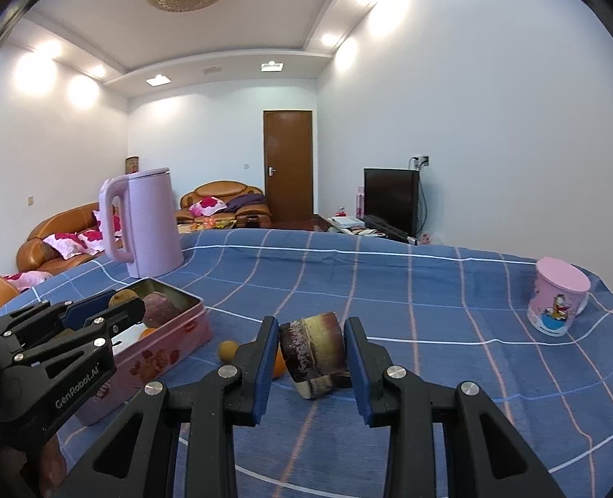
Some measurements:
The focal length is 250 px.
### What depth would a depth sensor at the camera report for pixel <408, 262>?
0.375 m

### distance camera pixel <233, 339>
0.264 m

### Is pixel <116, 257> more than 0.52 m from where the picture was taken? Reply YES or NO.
NO

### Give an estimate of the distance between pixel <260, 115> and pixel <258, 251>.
4.217 m

